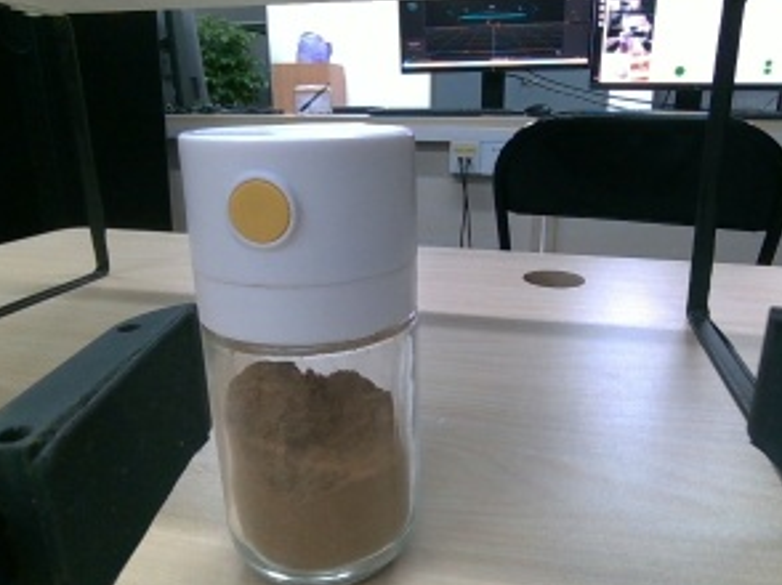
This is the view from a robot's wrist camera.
| width (the yellow button located at (259, 206)) | 1.4 cm. |
| depth reading for the white-lidded jar located at (299, 190) | 12.6 cm. |
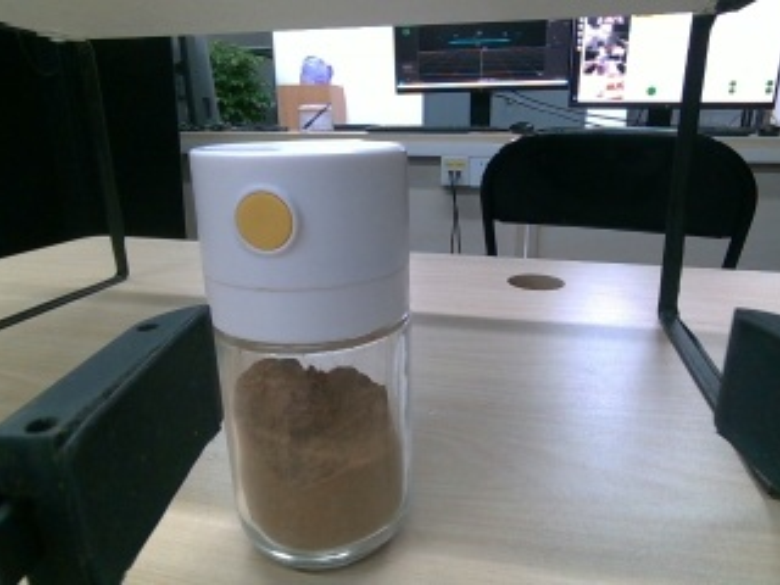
| depth reading for the yellow button located at (262, 210) | 12.5 cm. |
